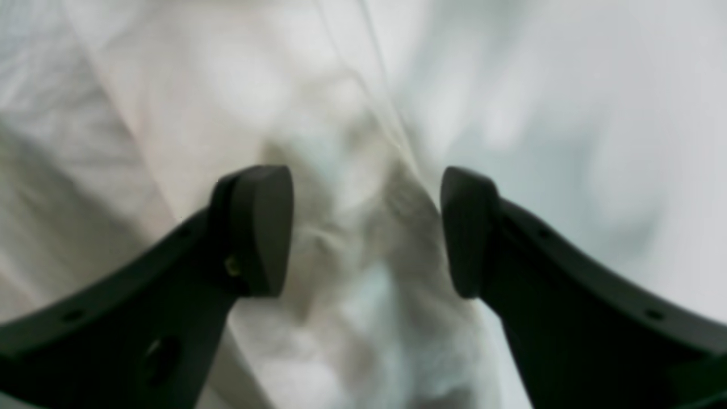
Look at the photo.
Given 20 cm, is point (259, 100) nearer the camera than that? Reply YES or NO.
YES
Given 30 cm, is point (725, 257) nearer the camera than that? Reply YES or NO.
YES
Given 30 cm, is point (514, 113) nearer the camera than that? Reply YES or NO.
YES
Given 34 cm, is point (596, 163) nearer the camera than that? Reply YES or NO.
YES
Given 6.5 cm, is point (606, 104) nearer the camera than that? Reply YES or NO.
NO
